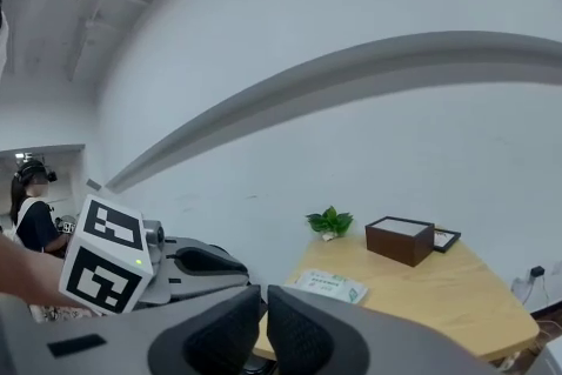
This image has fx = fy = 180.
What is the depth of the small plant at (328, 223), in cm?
84.2
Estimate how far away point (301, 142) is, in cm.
82.8
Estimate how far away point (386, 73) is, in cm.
58.5
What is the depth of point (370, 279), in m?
0.446
